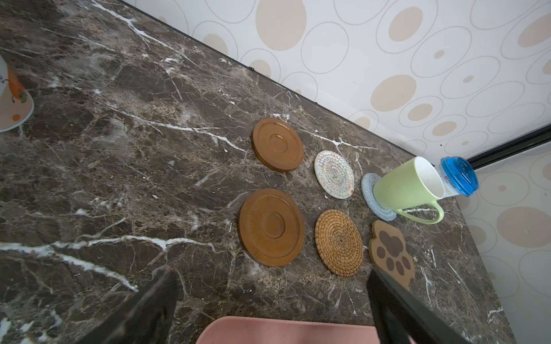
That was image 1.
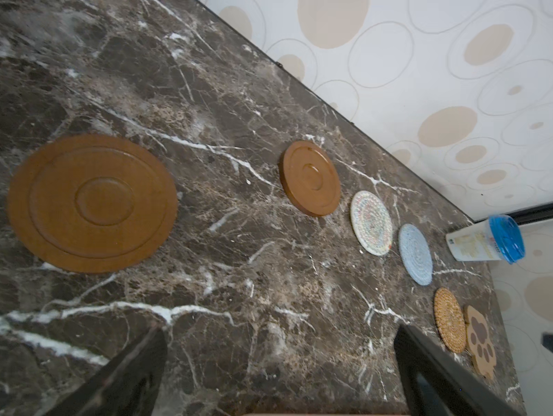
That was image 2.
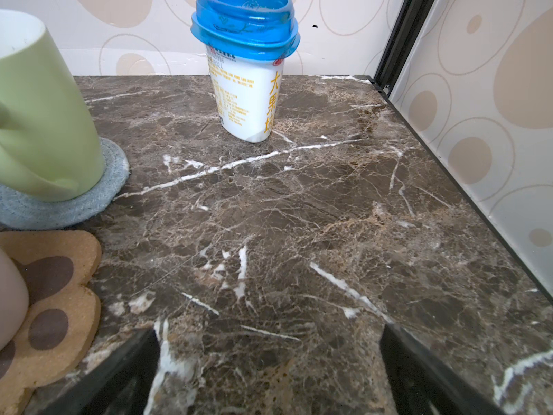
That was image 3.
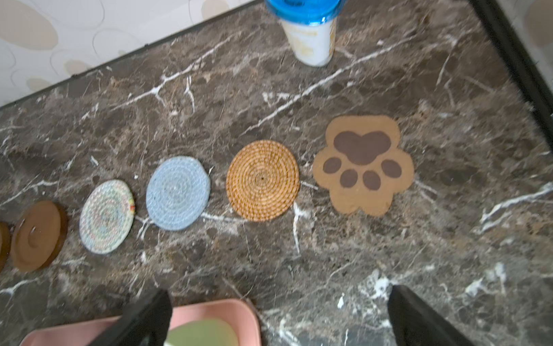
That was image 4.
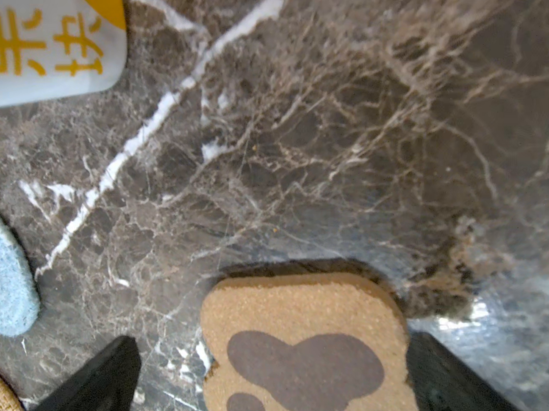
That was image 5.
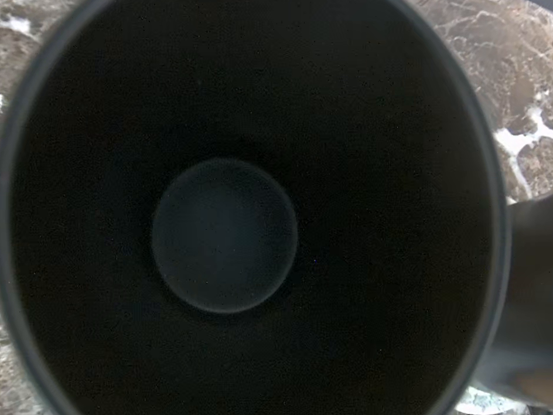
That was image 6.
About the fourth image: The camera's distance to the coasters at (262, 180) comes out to 12 in.
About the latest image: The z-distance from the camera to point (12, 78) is 7 in.
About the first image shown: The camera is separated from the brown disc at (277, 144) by 15 in.
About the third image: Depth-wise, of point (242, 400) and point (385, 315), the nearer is point (242, 400).
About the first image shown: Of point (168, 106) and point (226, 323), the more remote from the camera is point (168, 106).
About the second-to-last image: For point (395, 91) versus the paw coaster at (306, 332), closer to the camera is point (395, 91).
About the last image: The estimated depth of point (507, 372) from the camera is 6 in.
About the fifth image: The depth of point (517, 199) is 3 in.
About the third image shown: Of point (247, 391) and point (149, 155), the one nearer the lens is point (247, 391).
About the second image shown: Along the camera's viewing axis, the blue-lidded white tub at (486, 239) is 19 in out.
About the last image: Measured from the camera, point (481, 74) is 9 in away.
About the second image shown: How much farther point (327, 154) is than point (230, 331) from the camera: 7 in.
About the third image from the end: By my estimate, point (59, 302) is 14 in from the camera.
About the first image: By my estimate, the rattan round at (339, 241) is 13 in from the camera.
